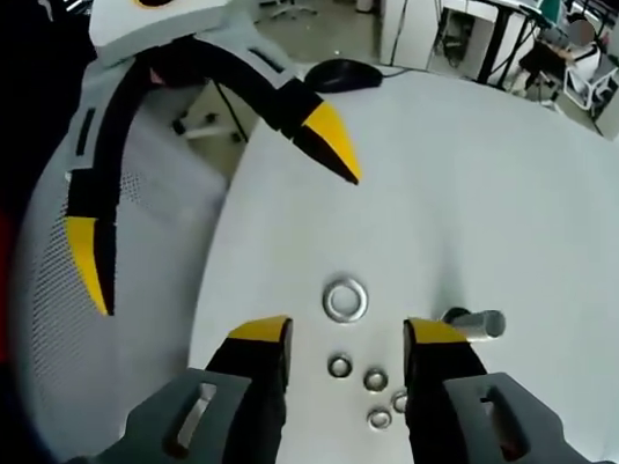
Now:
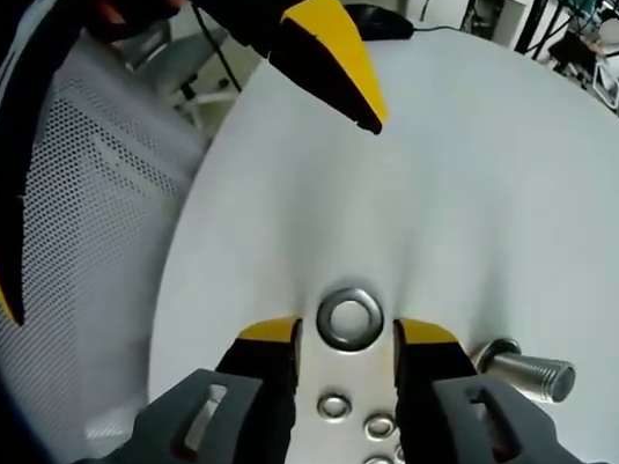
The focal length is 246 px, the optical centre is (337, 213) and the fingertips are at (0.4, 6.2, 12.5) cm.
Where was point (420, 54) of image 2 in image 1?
[390, 99]
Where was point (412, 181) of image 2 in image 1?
[386, 203]
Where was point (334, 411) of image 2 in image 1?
[339, 372]
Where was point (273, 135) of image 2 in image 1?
[279, 177]
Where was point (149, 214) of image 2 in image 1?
[185, 238]
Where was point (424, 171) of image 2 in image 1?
[394, 196]
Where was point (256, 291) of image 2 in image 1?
[274, 287]
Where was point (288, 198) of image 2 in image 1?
[294, 221]
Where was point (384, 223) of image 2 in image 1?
[365, 234]
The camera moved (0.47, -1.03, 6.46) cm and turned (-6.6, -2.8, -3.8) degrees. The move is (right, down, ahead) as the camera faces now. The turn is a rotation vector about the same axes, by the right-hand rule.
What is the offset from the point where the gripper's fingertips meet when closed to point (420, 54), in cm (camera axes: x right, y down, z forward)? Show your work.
Same point in image 1: (390, 99)
Lens distortion: too large to triangulate
Depth ~ 21.3 cm
Right of the camera ~ 8.9 cm
Down from the camera ~ -17.0 cm
Offset = (right, down, depth) - fingertips = (8.9, -17.0, 21.3) - (0.4, 6.2, 12.5) = (8.5, -23.2, 8.8) cm
If I closed now, would that point be between the fingertips? no
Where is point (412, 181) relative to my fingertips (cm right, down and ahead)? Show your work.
Same point in image 1: (386, 203)
Lens distortion: too large to triangulate
Depth ~ 15.4 cm
Right of the camera ~ 4.9 cm
Down from the camera ~ -2.1 cm
Offset = (right, down, depth) - fingertips = (4.9, -2.1, 15.4) - (0.4, 6.2, 12.5) = (4.5, -8.3, 2.9) cm
If I closed now, would that point be between the fingertips? no
